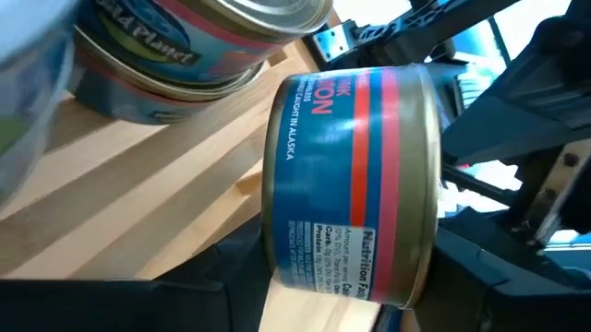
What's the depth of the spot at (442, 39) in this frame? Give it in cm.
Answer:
About 44 cm.
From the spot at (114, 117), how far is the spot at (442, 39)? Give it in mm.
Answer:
I'd say 469 mm.
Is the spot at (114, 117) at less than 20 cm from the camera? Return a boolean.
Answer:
true
